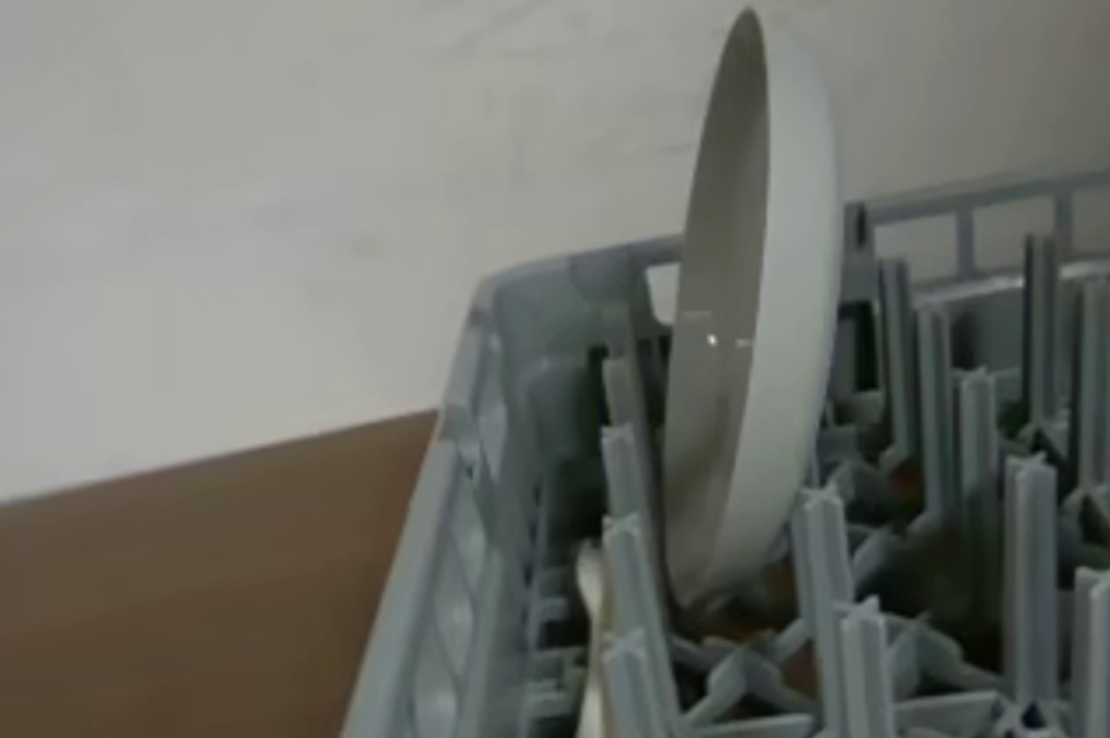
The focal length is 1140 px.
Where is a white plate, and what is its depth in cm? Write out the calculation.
Location: (765, 134)
Opposite edges: (724, 589), (786, 37)
Size in pixels = sqrt((786 - 724)^2 + (589 - 37)^2) = 555 px
Real size: about 15.1 cm
Distance from the camera = focal length * real size / size in pixels = 1140 * 15.1 / 555 = 31.0 cm
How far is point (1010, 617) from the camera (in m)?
0.310
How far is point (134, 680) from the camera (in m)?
0.462
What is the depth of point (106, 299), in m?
0.602
